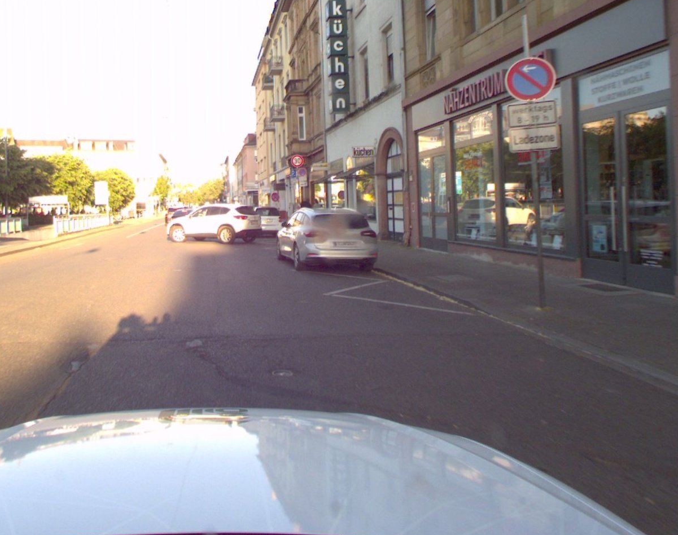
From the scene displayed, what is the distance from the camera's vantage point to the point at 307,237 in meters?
12.4

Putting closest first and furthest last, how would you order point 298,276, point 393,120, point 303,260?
point 298,276
point 303,260
point 393,120

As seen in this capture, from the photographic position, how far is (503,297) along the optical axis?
9.24m

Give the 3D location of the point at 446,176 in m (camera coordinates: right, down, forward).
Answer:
(2.69, -2.49, 15.87)

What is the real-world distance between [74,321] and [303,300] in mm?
3569

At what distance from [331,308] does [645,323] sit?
141 inches

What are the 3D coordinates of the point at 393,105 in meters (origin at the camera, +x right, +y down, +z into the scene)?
(1.71, -5.53, 19.49)

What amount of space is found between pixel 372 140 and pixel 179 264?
1099 centimetres

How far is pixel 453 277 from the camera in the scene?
1151 centimetres

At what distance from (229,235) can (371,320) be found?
15.7 m

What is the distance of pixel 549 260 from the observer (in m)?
11.9

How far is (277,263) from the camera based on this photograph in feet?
46.9

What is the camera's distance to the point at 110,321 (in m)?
6.81

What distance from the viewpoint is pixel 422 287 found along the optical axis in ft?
35.7

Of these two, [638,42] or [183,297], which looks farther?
[638,42]

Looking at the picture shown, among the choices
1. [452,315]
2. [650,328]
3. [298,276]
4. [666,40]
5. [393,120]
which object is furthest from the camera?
[393,120]

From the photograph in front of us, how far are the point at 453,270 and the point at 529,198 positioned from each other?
4.03m

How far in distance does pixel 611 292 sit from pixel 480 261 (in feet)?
14.8

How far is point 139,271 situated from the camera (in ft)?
39.7

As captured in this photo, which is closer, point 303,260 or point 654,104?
point 654,104

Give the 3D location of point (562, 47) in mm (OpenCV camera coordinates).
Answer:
(3858, -3984, 10880)

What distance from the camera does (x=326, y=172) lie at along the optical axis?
29661 millimetres

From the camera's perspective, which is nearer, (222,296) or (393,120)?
(222,296)
